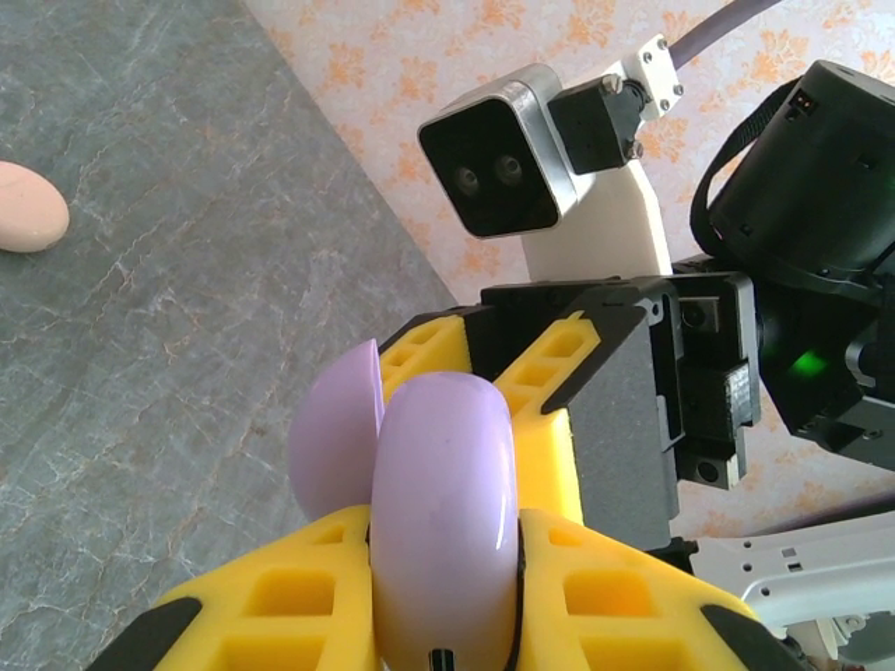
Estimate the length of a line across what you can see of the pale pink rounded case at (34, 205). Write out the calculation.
Actual size ≈ 4.4 cm
Opposite edges: (34, 172), (34, 252)
Size in the image = 252 - 172 = 80 px
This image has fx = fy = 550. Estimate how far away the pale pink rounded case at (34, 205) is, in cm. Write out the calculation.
Distance from the camera = focal length * actual size / size in the image = 550 * 4.4 / 80 = 30.2 cm
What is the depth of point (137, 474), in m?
0.280
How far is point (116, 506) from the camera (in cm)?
26.6
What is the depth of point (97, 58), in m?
0.393
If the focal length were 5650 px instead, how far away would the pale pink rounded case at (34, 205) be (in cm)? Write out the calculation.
Distance from the camera = focal length * actual size / size in the image = 5650 * 4.4 / 80 = 310.8 cm
